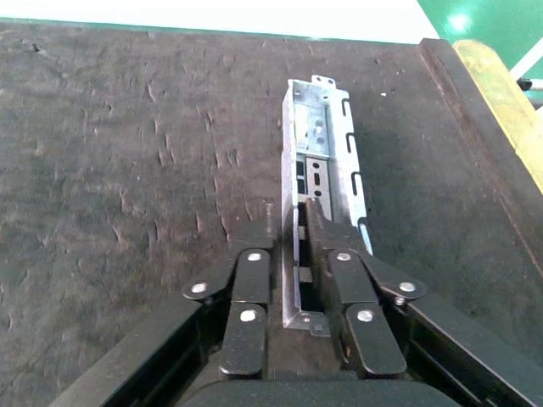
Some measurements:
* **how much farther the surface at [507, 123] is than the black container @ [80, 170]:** 7.4 centimetres.
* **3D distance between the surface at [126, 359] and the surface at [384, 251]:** 13.8 centimetres.
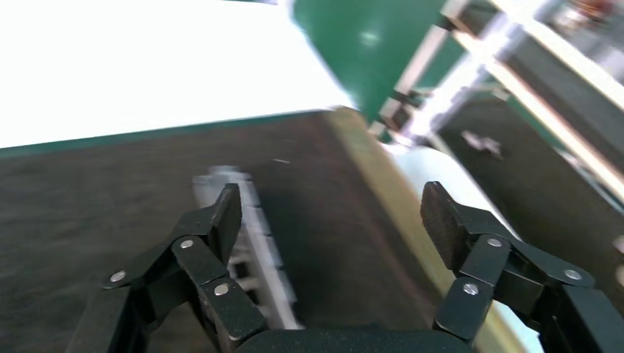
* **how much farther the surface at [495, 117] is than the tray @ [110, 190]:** 103.3 centimetres.
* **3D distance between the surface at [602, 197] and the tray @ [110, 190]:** 163.0 centimetres.
